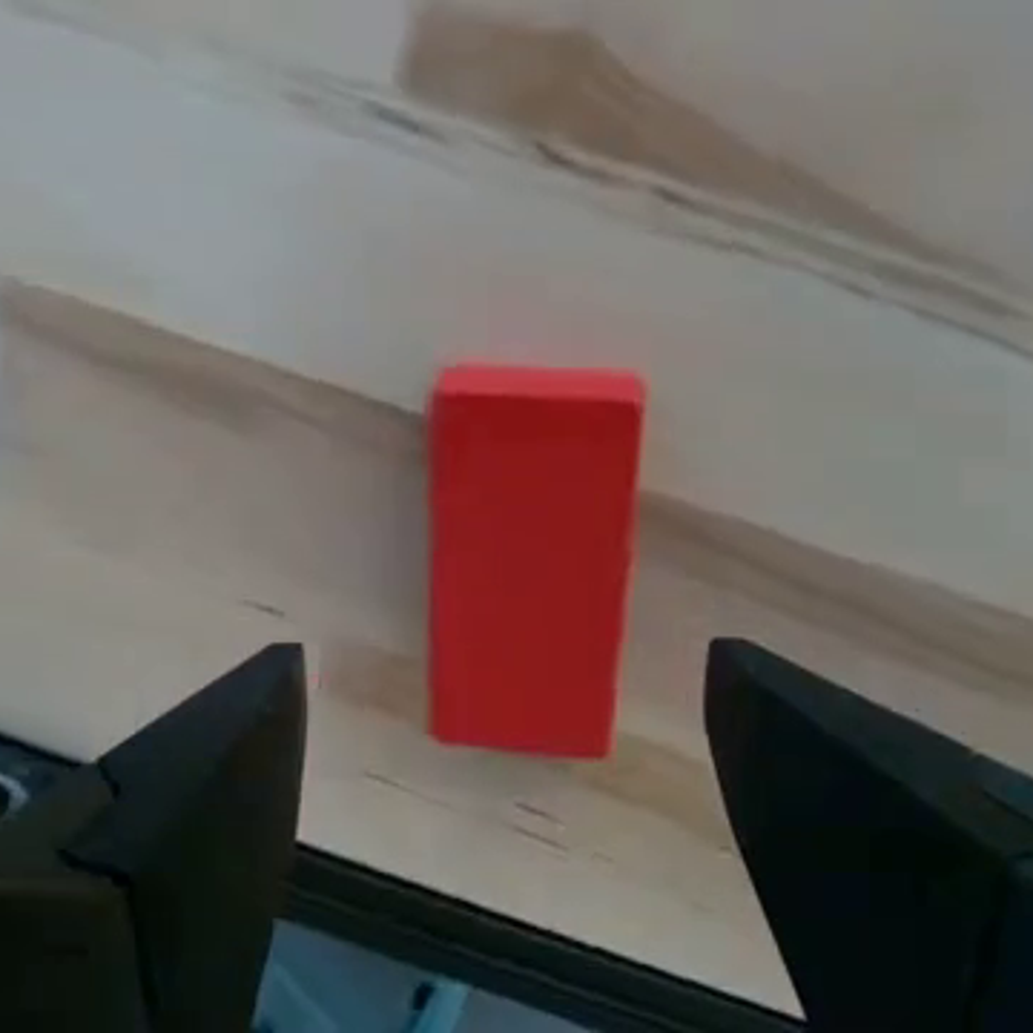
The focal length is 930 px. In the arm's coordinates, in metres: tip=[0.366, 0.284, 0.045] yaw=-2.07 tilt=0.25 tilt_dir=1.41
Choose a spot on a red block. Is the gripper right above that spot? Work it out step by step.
Red block: at (532, 560)
Spot straight below the gripper: (548, 559)
Gap right in the image ≈ -0.003 m
Gap up in the image ≈ -0.001 m
Image right, in the arm's axes = (cos(yaw), sin(yaw)) = (cos(-2.07), sin(-2.07)) = (-0.479, -0.878)
Image up, in the arm's axes = (-sin(yaw), cos(yaw)) = (0.878, -0.479)
Move = gap right × image right + gap up × image up = -0.003 × (-0.479, -0.878) + (-0.001) × (0.878, -0.479) = (0.001, 0.003) m
Target = tip + move = (0.366, 0.284) + (0.001, 0.003) = (0.367, 0.287) m
Distance to move = √(0.001² + 0.003²) = 0.003 m
Lined up (within 0.02 m)? 0.003 < 0.02, so yes
